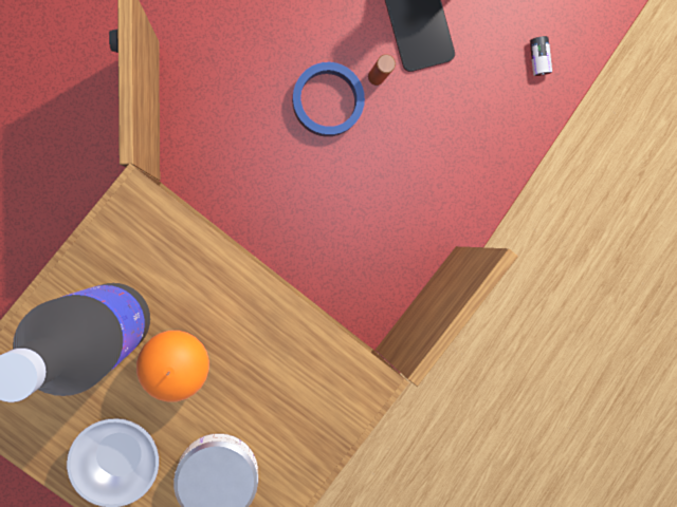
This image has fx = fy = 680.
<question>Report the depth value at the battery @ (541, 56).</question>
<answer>95.5 cm.</answer>
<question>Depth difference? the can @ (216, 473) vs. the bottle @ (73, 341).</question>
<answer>20.5 cm.</answer>
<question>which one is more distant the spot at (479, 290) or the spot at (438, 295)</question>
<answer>The spot at (438, 295).</answer>
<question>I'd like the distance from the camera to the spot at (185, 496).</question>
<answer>69.3 cm.</answer>
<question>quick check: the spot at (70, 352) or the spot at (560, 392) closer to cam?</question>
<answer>The spot at (70, 352).</answer>
